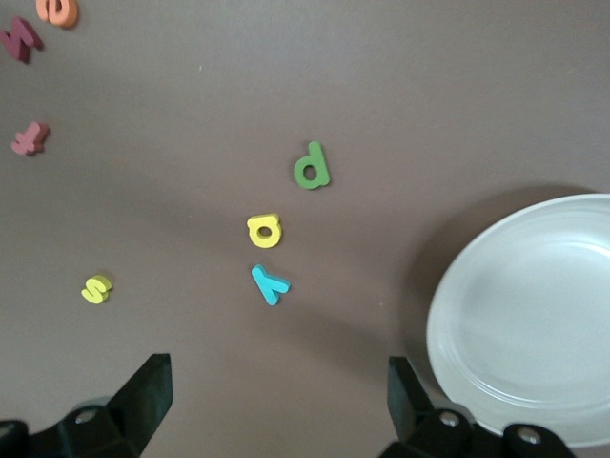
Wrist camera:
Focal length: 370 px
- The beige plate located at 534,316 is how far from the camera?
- 28.0 cm.
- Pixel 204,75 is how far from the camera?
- 27.2 cm.
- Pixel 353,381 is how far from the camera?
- 32.4 cm.
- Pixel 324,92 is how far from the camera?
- 26.3 cm.
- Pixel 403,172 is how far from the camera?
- 27.0 cm.
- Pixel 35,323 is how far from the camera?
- 35.6 cm.
